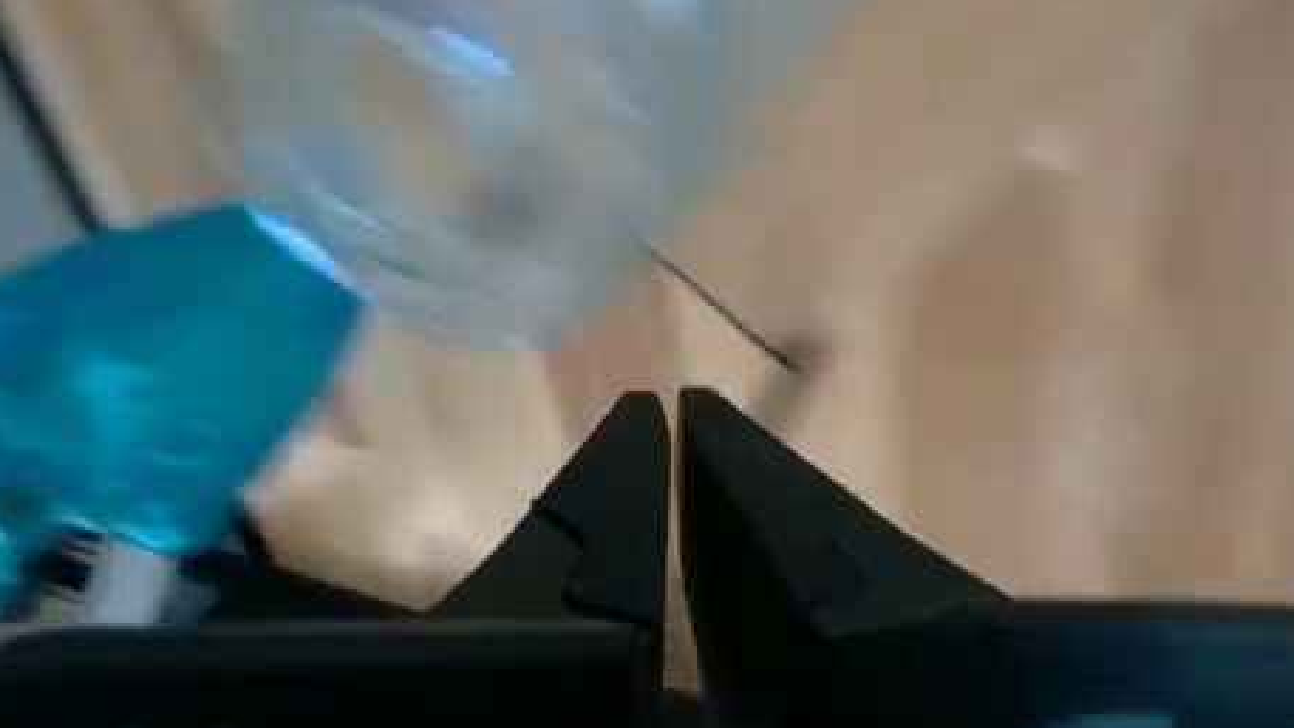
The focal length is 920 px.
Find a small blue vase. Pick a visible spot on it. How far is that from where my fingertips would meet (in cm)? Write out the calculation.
Where the fingertips would meet: pixel (667, 427), depth: about 10.9 cm
Small blue vase: pixel (137, 361), depth: about 22.5 cm
Forward = object depth - fingertip depth = 22.5 - 10.9 = 11.6 cm
Right of the fingertips: about -11.9 cm
Down from the fingertips: about 0.4 cm
Distance = sqrt(forward^2 + right^2 + down^2) = sqrt(11.6^2 + (-11.9)^2 + 0.4^2) = 16.6 cm
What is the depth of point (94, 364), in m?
0.222
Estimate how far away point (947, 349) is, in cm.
20.6
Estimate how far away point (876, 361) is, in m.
0.215
